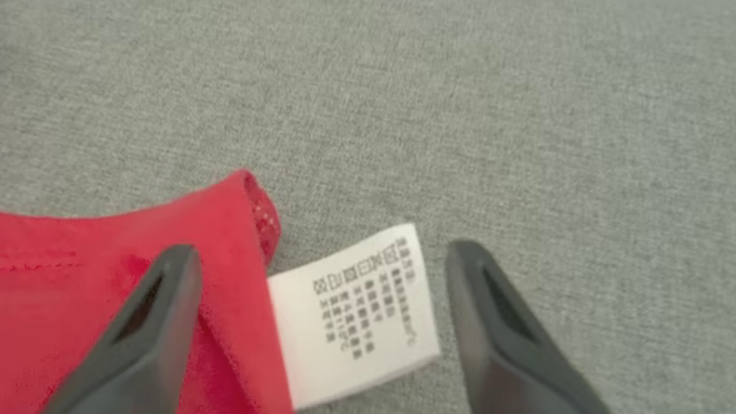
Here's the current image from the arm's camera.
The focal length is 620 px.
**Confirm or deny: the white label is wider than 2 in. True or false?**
False

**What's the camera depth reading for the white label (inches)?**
4.5

